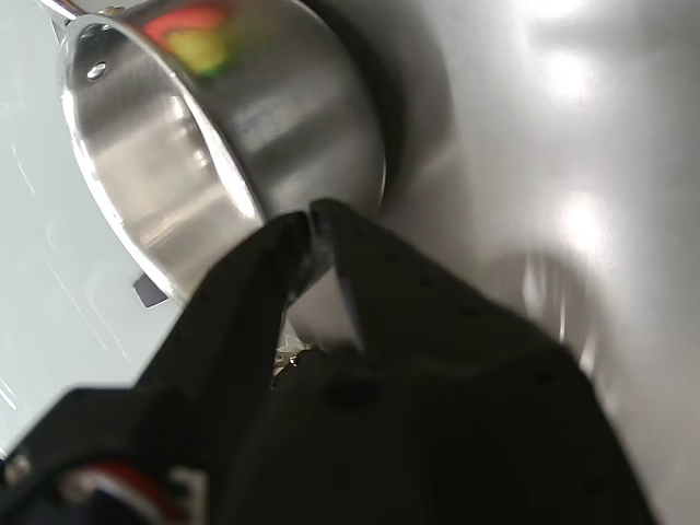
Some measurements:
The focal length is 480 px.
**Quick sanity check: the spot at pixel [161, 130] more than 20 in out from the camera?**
No

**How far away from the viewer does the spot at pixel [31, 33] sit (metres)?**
0.385 m

